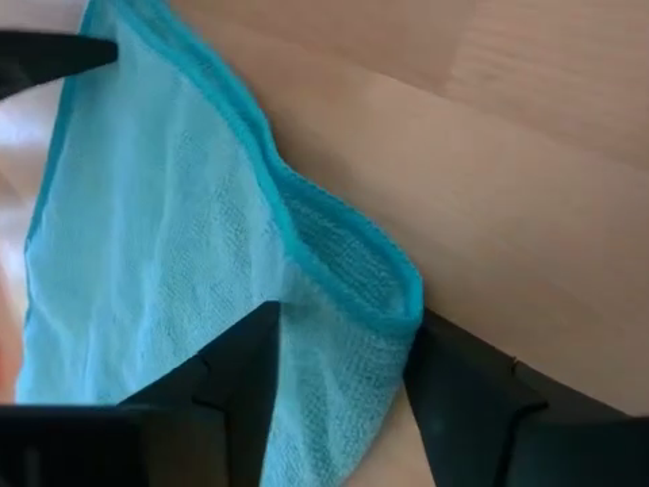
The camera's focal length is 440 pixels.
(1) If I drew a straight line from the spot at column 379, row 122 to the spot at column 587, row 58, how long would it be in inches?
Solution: 1.7
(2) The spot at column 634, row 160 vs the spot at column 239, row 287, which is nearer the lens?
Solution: spot at column 634, row 160
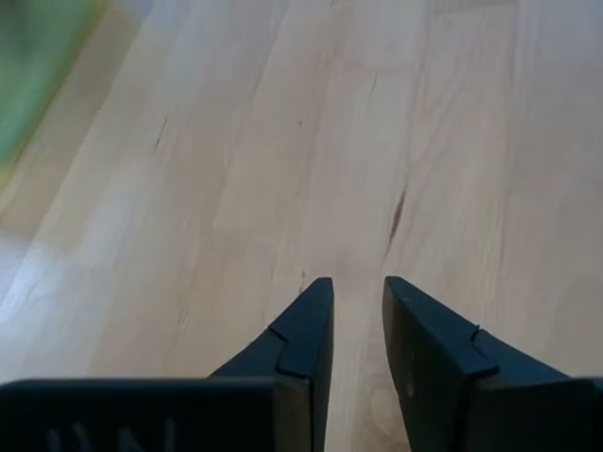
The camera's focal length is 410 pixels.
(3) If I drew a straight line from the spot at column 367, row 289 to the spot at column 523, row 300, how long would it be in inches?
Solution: 2.3
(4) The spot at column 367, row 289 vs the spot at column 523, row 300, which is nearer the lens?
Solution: spot at column 523, row 300
